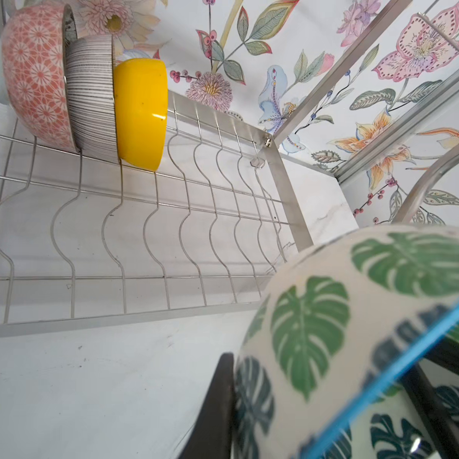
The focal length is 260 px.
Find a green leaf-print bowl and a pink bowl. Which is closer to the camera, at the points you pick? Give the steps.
Green leaf-print bowl: at (349, 306), depth ≈ 5.8 cm
Pink bowl: at (38, 34), depth ≈ 18.6 cm
Depths: 5.8 < 18.6
Closer to the camera: green leaf-print bowl
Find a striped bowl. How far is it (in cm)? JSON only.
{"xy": [89, 56], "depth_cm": 21.1}
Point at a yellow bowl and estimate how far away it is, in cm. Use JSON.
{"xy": [140, 75], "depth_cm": 23.5}
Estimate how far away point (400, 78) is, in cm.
55.6
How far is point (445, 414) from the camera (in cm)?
9.7
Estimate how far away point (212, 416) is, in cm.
6.5
